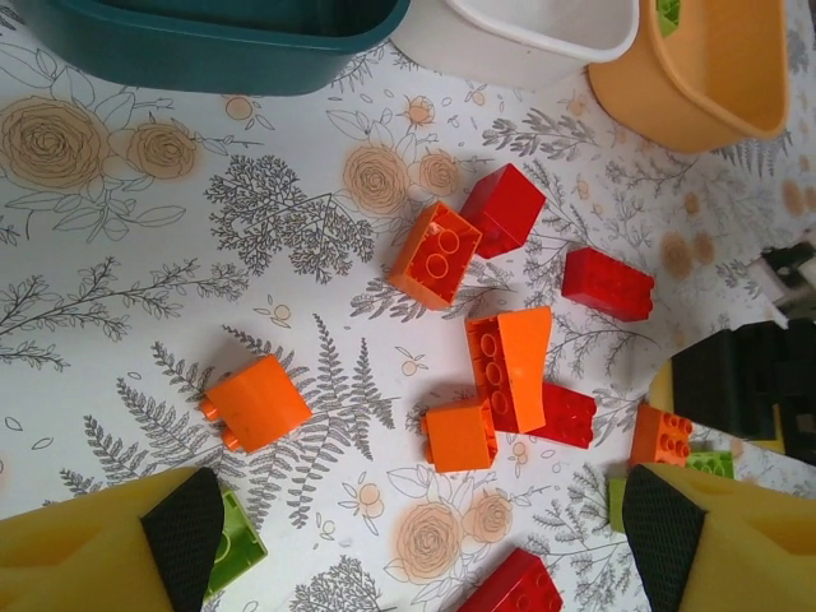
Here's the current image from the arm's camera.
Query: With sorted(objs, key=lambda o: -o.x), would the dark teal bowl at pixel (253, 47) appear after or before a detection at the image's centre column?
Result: after
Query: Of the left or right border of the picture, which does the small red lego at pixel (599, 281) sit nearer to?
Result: right
